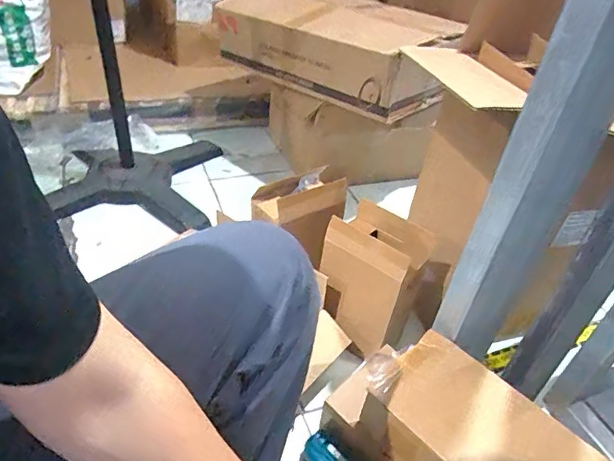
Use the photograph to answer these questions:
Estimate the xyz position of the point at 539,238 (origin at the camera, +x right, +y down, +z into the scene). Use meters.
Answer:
(0.462, 0.016, 0.919)

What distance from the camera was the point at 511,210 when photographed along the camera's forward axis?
87.4 centimetres

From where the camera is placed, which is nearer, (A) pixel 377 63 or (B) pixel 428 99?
(A) pixel 377 63

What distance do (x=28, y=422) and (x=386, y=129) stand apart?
119.0 cm

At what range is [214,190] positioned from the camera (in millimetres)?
1387

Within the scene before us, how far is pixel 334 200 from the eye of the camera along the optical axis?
915mm

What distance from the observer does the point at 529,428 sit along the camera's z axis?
631mm

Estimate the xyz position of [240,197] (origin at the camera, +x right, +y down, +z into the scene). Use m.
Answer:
(-0.200, -0.099, 1.380)

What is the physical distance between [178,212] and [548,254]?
2.900ft

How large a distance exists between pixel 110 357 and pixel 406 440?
47.0cm

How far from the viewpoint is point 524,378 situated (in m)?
0.771

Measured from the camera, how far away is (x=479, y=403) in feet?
2.112

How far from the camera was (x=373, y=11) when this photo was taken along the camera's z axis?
128.3 centimetres

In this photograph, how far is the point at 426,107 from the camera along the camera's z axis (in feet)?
3.924

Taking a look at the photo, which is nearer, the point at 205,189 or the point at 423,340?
the point at 423,340

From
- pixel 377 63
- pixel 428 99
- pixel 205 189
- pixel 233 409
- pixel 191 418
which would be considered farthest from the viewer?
pixel 205 189

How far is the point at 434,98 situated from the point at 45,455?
1.079m

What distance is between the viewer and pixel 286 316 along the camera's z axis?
1.368 ft

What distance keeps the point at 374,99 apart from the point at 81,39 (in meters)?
1.236

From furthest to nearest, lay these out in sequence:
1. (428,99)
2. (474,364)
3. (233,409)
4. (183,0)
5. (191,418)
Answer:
(183,0) → (428,99) → (474,364) → (233,409) → (191,418)

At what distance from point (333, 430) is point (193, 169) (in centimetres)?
93.8

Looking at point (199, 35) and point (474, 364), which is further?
point (199, 35)

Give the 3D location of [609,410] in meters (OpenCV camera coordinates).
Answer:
(0.519, 0.308, 0.794)
